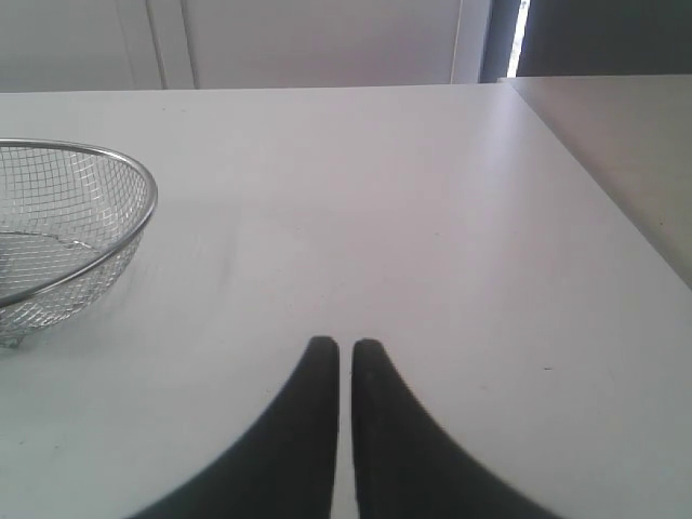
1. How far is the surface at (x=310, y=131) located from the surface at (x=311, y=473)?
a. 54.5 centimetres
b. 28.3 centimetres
a
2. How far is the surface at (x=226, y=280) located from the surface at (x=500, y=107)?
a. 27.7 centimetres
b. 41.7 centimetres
b
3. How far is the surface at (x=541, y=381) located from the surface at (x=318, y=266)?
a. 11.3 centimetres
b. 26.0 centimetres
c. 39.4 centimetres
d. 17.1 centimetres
d
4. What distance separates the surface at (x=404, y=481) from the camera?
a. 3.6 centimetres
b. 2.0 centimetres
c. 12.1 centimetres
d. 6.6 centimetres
d
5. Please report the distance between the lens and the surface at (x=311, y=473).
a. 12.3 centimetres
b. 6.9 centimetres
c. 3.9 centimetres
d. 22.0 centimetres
b
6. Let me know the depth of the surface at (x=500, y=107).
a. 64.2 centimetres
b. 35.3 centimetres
a
